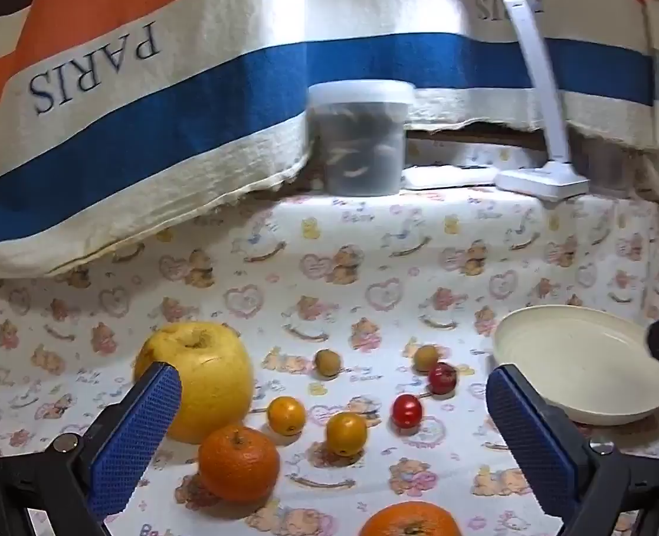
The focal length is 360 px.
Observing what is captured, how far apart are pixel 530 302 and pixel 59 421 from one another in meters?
0.490

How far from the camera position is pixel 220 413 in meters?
0.212

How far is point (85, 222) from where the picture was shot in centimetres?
24.7

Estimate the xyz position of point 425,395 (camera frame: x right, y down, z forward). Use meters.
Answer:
(0.079, 0.105, 0.278)

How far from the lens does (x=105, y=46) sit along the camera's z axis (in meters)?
0.221

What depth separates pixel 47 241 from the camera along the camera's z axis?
0.779 feet

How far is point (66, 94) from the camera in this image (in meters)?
0.220

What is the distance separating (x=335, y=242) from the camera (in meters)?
0.322

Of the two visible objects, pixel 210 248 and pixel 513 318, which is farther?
pixel 513 318

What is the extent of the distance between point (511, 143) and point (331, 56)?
27.2 cm

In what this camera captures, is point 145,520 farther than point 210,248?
No

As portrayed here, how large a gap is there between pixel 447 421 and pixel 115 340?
1.036 feet

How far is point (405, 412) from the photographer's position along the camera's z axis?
239 mm

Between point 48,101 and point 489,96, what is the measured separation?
501 mm

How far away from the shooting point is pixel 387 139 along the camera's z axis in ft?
1.048

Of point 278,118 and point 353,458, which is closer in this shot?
point 353,458

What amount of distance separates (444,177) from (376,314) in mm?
165

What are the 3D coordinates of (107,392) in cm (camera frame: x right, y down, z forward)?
(-20.2, 11.4, 27.2)

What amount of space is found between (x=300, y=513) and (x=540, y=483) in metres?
0.157

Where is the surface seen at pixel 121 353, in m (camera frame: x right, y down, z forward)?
(-0.210, 0.088, 0.317)

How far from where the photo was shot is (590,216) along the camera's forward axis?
0.350 meters

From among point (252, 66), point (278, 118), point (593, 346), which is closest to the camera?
point (252, 66)

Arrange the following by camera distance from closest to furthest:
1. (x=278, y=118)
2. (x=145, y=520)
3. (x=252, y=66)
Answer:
(x=145, y=520) < (x=252, y=66) < (x=278, y=118)
